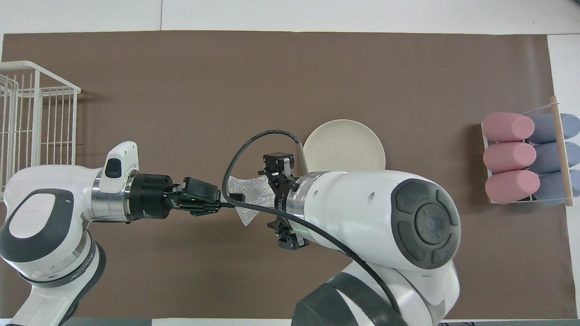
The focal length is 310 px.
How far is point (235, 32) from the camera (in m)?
0.897
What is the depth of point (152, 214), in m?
0.500
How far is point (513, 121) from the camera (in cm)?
71.7
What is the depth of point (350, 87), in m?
0.883
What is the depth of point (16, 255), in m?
0.399
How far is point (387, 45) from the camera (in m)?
0.893
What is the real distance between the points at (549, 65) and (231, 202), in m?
0.973
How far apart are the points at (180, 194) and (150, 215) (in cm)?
6.1
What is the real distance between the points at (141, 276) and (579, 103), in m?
1.294
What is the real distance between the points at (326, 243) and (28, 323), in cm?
44.9
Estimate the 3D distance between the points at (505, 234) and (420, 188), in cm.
78.1
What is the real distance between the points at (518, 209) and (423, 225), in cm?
79.6
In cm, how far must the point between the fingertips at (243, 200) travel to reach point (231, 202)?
2.1
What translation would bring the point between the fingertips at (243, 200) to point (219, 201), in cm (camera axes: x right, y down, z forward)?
-3.6, 0.0, -1.9
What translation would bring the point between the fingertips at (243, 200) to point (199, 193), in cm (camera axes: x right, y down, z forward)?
-6.1, -1.7, -5.6
